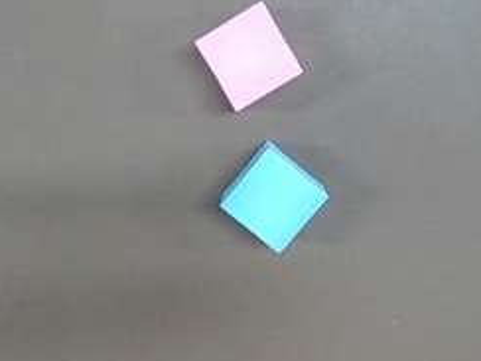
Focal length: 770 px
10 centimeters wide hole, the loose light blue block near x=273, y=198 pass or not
Yes.

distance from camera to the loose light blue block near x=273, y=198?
58.9 centimeters.

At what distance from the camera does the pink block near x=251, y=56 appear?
57.2 centimeters.

